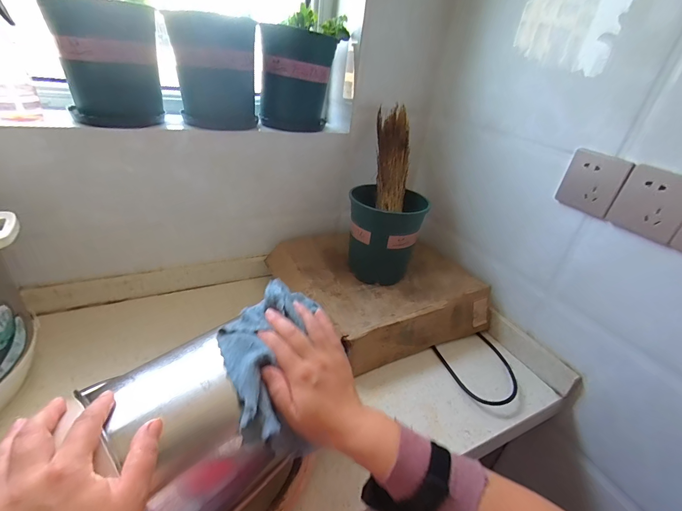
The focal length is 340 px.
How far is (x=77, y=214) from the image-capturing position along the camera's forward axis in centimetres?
63.2

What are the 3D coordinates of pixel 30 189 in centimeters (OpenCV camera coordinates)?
(-52.9, -11.3, 57.9)

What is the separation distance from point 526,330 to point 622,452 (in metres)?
0.230

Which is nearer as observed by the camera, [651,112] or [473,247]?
[651,112]

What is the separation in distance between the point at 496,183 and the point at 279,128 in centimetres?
46.7

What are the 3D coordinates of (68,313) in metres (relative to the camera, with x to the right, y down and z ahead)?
(-0.512, 0.109, 0.636)

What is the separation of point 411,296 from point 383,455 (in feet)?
1.314

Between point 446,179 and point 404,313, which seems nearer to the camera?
point 404,313

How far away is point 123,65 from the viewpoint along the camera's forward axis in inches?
21.98

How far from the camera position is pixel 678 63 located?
1.471ft

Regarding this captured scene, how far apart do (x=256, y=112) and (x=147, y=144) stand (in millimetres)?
220

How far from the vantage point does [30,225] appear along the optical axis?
1.948ft

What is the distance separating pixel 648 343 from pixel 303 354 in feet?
1.653

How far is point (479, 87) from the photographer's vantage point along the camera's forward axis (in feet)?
2.273

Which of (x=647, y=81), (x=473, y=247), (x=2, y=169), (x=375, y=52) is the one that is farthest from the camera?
(x=473, y=247)

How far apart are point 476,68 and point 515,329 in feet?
1.781

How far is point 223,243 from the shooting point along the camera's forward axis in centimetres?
75.8

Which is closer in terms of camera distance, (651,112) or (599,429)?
(651,112)

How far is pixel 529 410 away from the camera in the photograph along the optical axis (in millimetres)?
584

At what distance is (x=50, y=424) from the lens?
0.916ft

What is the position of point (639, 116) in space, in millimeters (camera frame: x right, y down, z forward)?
(433, -201, 492)

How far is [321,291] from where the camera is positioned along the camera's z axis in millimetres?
675

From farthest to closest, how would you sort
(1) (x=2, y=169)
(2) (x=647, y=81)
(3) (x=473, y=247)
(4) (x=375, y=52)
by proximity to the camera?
(3) (x=473, y=247), (4) (x=375, y=52), (1) (x=2, y=169), (2) (x=647, y=81)
